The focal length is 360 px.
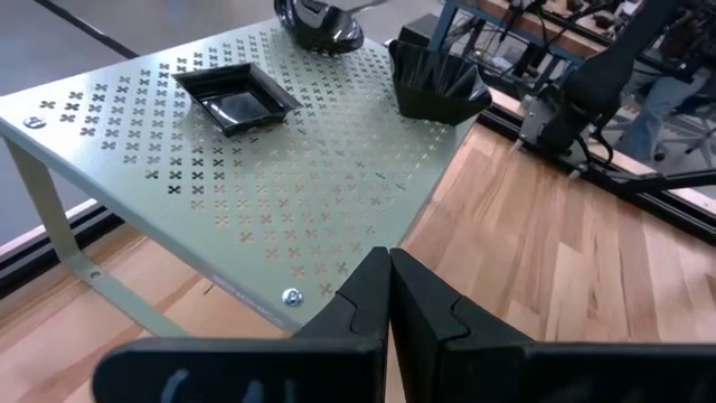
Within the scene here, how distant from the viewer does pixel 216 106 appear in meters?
0.237

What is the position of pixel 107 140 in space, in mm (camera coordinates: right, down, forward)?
(-138, -35, 196)

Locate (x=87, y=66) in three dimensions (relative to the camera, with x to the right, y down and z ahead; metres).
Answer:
(-1.281, -0.649, 1.683)

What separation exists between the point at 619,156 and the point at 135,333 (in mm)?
805

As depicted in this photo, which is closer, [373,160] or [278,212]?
[278,212]

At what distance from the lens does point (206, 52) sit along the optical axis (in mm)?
282

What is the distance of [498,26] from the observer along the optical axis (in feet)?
4.536

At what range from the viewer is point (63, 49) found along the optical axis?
1.719 m

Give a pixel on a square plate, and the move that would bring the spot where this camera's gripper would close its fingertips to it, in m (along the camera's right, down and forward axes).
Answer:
(234,95), offset (-0.098, -0.095, 0.142)

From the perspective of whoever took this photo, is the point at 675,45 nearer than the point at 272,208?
No

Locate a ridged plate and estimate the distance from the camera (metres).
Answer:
(435, 82), 0.313 metres

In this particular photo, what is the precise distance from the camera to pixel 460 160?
0.555m

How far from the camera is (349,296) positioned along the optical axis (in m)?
0.073

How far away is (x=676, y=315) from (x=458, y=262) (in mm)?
298

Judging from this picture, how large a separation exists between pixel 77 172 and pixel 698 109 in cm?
374.1

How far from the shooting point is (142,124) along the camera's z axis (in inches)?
8.35

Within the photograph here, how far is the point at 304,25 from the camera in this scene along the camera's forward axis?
0.320m

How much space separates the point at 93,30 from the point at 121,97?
225.6cm

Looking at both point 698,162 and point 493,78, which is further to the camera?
point 698,162
